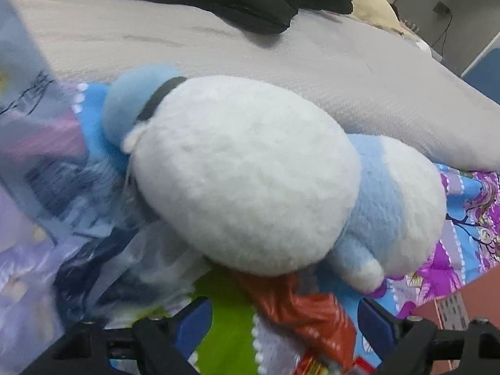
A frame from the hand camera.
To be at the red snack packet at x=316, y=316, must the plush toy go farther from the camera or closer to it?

Farther

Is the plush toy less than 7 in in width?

Yes

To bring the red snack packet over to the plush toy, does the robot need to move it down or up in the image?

Up

